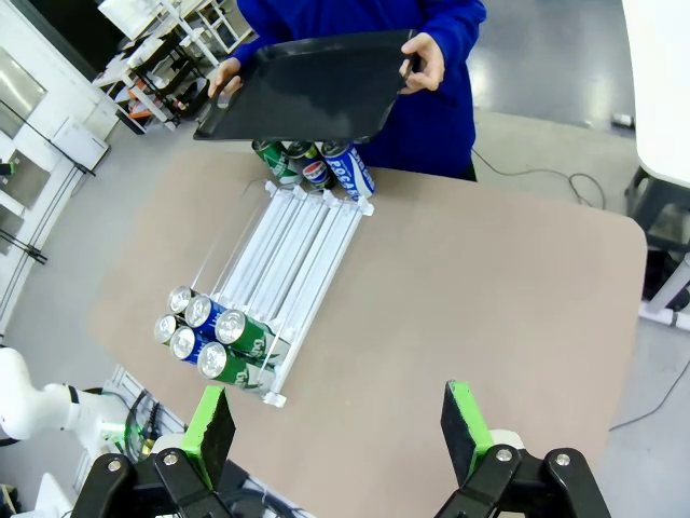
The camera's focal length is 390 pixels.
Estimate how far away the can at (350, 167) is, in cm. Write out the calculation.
True size: about 4.8 cm
Opposite edges: (337, 175), (361, 161)
Size in the image = sqrt((361 - 337)^2 + (175 - 161)^2) = 28 px
Distance from the camera = focal length * true size / size in the image = 390 * 4.8 / 28 = 66.9 cm
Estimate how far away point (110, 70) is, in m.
2.432
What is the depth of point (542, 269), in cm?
53.6
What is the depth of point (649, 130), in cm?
55.2
